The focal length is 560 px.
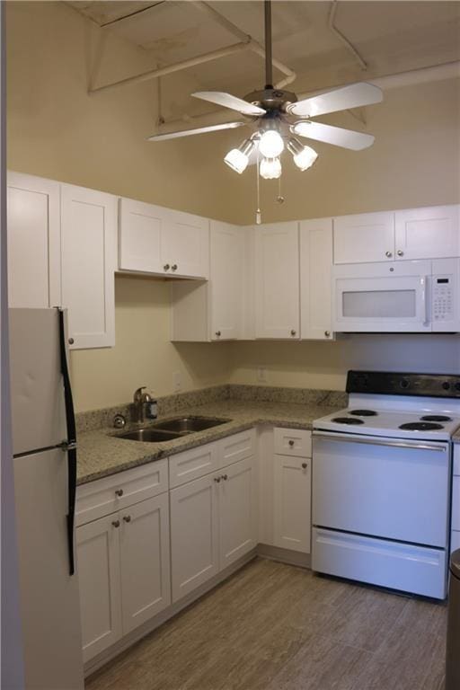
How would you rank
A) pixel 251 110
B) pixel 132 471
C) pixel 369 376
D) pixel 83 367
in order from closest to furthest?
1. pixel 251 110
2. pixel 132 471
3. pixel 83 367
4. pixel 369 376

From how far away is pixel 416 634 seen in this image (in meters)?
2.75

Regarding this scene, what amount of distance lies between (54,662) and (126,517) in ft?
2.12

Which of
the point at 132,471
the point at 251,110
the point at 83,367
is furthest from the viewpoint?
the point at 83,367

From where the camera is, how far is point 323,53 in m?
3.69

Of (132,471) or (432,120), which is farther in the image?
(432,120)

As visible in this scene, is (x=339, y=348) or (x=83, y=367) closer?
(x=83, y=367)

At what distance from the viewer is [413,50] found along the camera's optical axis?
11.8 ft

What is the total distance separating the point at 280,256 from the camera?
385 cm

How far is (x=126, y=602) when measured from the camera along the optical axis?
257cm

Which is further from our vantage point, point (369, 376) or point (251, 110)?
point (369, 376)

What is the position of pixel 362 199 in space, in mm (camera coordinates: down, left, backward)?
(-1006, -919, -3898)

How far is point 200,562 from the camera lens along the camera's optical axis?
10.1 feet

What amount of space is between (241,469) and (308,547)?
634 millimetres

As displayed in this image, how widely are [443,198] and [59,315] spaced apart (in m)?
2.69

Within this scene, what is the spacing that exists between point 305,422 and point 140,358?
1.12m

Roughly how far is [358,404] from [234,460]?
994 millimetres

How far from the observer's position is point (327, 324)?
3.69 meters

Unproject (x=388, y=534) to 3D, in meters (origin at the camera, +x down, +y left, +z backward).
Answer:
(1.06, -0.89, -3.15)

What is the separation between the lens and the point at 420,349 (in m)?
3.70

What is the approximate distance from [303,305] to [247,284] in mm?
462

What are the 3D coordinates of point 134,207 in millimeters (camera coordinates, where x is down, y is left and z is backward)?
(-742, 515, -3023)

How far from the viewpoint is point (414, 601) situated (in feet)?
10.1
